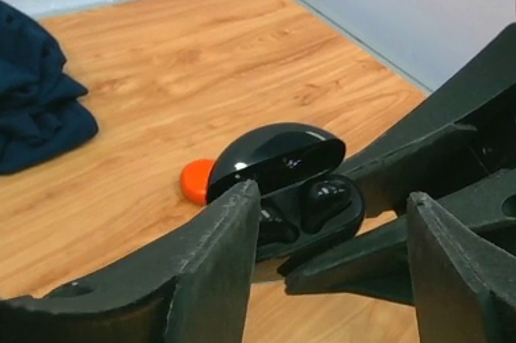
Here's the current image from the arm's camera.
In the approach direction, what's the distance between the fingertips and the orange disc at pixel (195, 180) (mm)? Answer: ~190 millimetres
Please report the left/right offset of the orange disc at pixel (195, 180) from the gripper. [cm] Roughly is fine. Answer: left 13 centimetres
